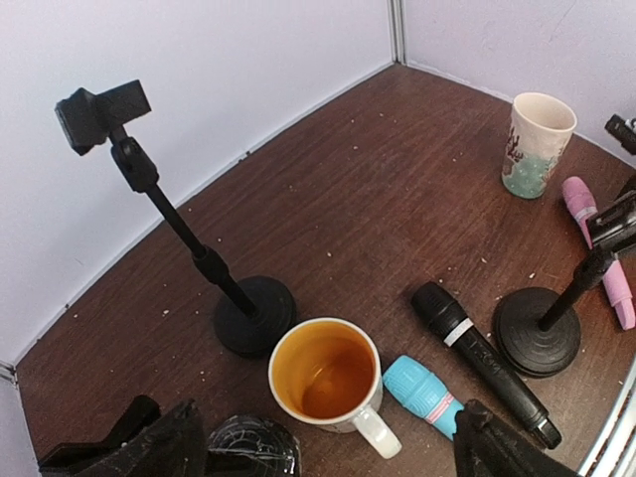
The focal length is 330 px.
For the beige cup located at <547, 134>, the stationary target, which direction must the orange-lined mug be moved horizontally in the image?
right
Would the gripper be moving away from the light blue microphone located at <418, 390> if it shifted to the right? (yes/no)
no
moving the gripper 20 cm forward: do the fingertips end up past the beige cup? (yes/no)
no
With the gripper held still, toward which side of the image should the black microphone located at <440, 312> be moved to come in line with it?
left
Which direction on screen, down or up, brings the beige cup to the orange-lined mug?
down
To place the beige cup at the light blue microphone located at <418, 390>, would a person move it down or up in the picture?
down
